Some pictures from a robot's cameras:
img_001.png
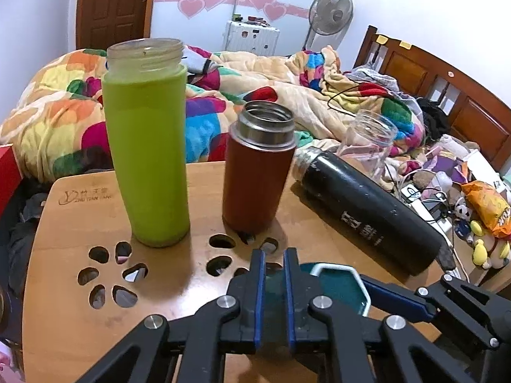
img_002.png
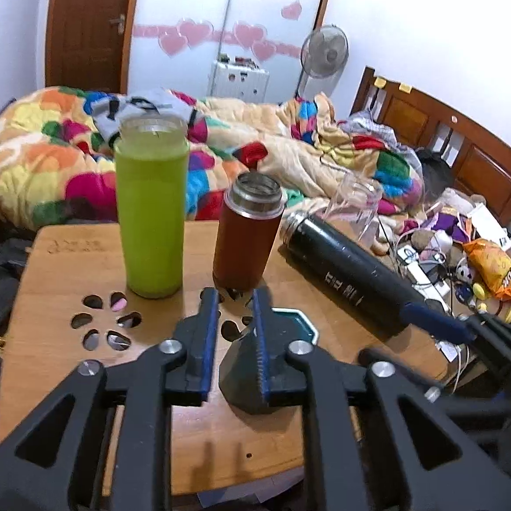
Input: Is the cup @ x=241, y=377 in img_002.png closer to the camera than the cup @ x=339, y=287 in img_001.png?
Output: No.
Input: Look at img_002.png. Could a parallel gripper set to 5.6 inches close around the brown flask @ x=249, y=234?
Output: Yes.
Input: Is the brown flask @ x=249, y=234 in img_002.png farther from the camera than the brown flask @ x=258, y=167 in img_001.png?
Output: Yes.
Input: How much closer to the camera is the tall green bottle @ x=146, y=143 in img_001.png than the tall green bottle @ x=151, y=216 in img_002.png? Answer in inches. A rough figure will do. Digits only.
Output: 3
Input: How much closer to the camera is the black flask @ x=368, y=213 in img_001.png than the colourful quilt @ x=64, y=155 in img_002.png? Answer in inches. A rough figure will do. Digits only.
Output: 9
